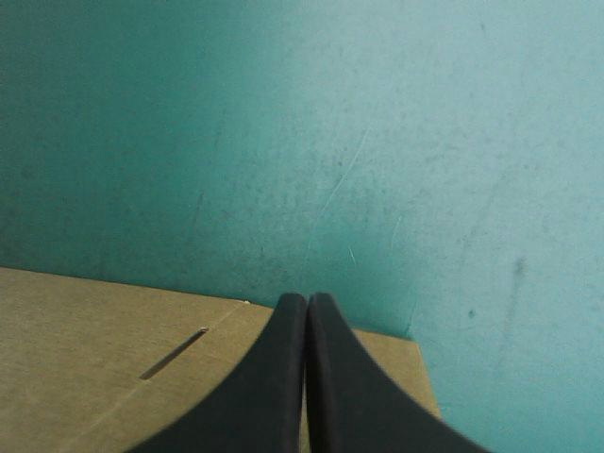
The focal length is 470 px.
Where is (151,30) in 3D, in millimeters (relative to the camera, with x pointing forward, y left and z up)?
(305, 97, 113)

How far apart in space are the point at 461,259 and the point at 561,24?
149 millimetres

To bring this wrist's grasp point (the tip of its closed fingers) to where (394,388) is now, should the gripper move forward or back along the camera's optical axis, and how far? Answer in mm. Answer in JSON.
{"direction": "back", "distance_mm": 44}

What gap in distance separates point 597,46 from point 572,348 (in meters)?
0.172

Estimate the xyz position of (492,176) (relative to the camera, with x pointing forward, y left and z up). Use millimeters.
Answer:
(273, -111, 17)

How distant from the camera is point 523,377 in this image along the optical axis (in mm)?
263

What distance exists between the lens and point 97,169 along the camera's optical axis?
30.4 cm

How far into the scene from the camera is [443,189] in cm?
27.6

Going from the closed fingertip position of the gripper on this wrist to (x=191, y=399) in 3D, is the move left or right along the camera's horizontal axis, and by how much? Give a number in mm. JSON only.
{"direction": "left", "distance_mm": 41}

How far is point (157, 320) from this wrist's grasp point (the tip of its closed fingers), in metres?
0.145

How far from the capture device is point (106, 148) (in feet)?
0.997

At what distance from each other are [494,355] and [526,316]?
0.092 ft

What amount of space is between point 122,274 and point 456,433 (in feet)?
0.883

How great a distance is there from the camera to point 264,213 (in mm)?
290

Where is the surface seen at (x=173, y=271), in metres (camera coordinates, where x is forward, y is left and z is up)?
(0.294, 0.080, -0.042)

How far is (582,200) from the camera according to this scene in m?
0.265

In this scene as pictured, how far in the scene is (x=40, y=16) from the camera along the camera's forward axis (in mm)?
315

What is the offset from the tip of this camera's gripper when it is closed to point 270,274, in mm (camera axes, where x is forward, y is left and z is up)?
(164, 20, -11)

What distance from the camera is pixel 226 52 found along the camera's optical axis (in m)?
0.301

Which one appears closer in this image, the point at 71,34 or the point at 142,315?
the point at 142,315

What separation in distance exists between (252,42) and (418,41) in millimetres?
104

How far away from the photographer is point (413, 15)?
285mm

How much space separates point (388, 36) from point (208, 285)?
189mm
